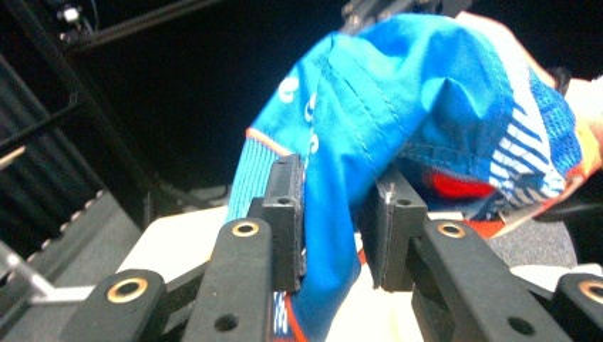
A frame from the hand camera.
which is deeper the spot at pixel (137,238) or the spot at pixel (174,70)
the spot at pixel (137,238)
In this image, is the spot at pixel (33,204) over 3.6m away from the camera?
no
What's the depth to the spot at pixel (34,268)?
1.80m
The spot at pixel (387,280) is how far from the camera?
0.08m
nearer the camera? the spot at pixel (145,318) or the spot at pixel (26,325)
the spot at pixel (145,318)
